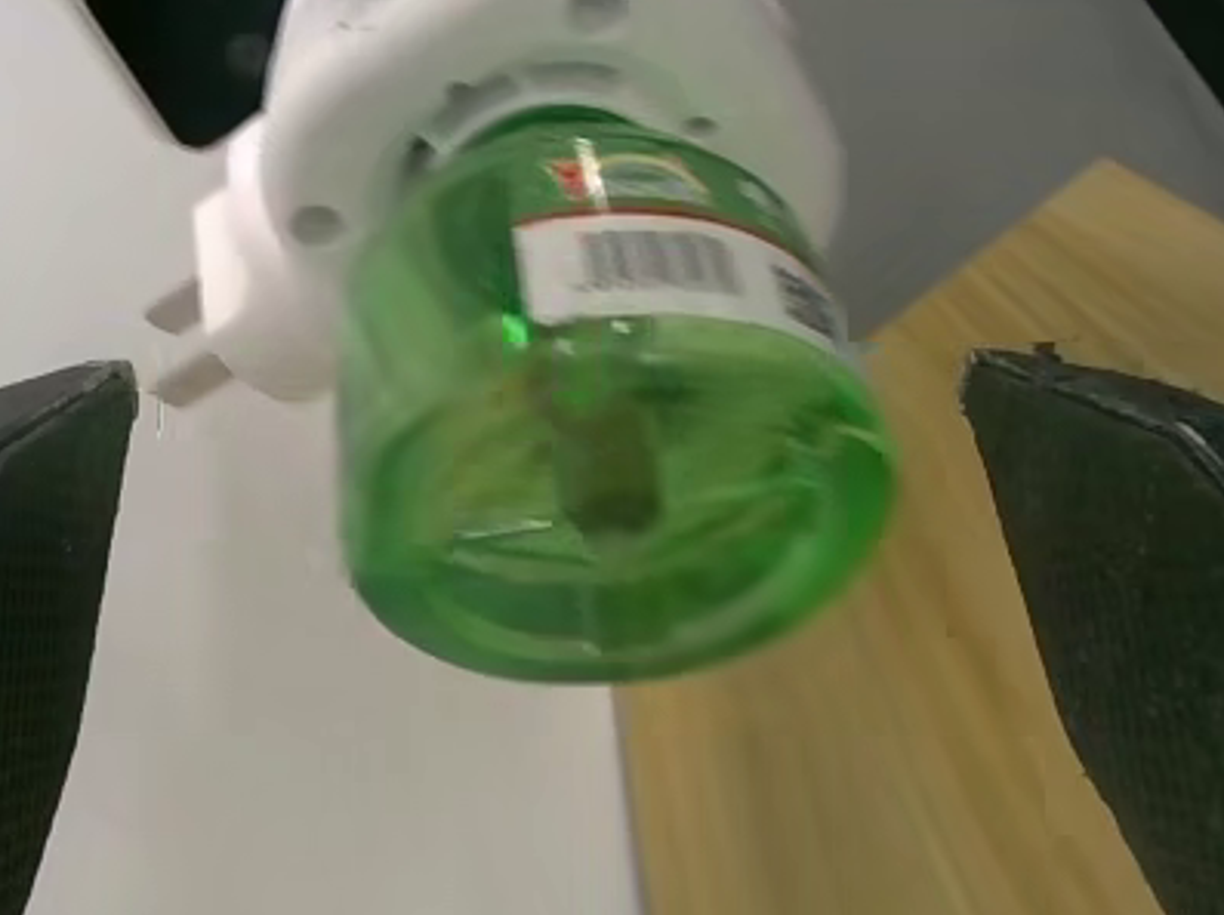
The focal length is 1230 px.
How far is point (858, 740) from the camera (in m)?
0.399
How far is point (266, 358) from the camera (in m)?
0.143
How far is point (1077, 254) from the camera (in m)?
0.498
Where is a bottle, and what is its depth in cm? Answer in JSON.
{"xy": [615, 432], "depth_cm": 9.4}
